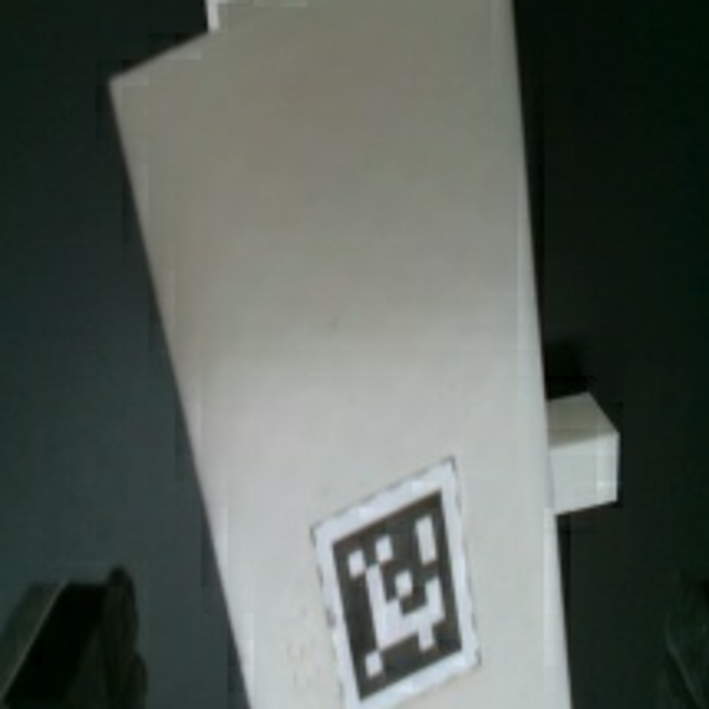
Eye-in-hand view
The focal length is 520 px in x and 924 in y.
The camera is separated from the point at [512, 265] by 0.08 m.
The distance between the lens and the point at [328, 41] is 0.07 m.
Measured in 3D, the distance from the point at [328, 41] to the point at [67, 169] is 0.21 m.
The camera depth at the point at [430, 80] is 0.08 m.
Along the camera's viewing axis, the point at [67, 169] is 0.24 m out.
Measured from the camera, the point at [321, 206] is 0.08 m away.
